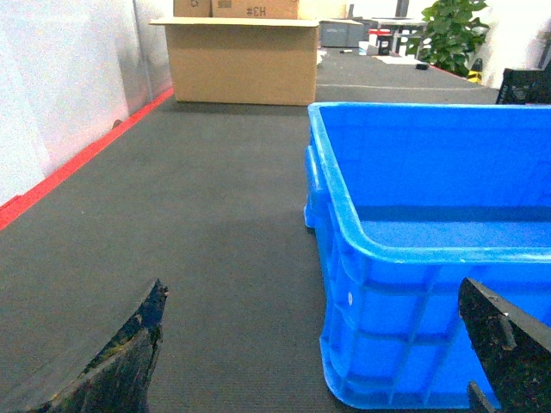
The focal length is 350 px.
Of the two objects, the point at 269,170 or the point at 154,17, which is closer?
the point at 269,170

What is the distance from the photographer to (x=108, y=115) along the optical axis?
35.92 inches

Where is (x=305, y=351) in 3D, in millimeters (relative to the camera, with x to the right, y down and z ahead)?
(21, 132, 334)

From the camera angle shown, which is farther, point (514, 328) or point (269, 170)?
point (269, 170)

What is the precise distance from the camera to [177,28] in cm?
101.4

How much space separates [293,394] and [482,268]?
0.622 ft

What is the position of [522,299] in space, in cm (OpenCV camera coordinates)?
(14.9, 5.3, 21.6)

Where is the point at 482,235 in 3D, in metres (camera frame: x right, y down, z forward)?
(0.281, 0.029, 0.490)

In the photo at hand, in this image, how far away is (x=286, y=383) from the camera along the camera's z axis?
1.007 ft

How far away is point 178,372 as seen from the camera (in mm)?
312

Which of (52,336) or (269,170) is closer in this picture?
(52,336)

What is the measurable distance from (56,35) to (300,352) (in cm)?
78.6

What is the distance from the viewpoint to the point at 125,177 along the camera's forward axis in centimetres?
66.2

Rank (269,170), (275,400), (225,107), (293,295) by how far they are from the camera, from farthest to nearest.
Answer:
1. (225,107)
2. (269,170)
3. (293,295)
4. (275,400)

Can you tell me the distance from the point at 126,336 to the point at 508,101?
1280 mm

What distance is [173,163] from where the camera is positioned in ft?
2.374

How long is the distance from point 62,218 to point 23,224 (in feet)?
0.166

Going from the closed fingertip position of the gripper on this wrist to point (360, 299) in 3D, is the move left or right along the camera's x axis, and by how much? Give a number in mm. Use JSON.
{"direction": "right", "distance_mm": 41}

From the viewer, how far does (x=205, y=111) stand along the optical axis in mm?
1040

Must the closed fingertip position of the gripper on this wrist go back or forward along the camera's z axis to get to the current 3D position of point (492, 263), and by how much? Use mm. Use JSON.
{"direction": "forward", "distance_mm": 94}

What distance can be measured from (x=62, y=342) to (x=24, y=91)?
515 mm

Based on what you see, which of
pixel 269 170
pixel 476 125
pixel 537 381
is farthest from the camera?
pixel 269 170

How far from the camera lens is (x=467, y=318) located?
99 millimetres

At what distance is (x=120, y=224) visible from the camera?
51.8cm

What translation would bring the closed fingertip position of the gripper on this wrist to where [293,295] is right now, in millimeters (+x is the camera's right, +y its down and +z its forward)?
(2, 70, 297)

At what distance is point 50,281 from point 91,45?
67.1cm

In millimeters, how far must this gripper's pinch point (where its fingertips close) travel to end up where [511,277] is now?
167
